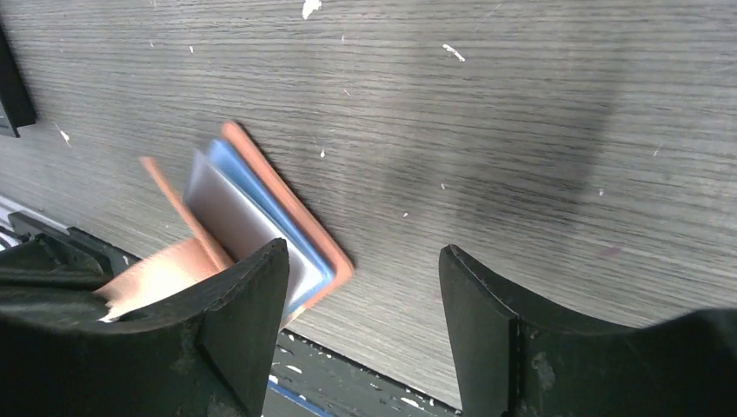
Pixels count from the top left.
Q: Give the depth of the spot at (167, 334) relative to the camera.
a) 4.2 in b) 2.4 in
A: b
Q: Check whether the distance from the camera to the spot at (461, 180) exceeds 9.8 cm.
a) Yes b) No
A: a
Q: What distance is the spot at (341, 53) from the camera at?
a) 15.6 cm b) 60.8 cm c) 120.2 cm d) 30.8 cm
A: a
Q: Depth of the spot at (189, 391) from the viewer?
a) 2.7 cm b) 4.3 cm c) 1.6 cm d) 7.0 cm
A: d
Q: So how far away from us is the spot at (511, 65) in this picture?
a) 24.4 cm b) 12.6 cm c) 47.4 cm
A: b
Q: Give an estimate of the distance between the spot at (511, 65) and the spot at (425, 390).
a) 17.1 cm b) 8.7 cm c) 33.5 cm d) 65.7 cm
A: a
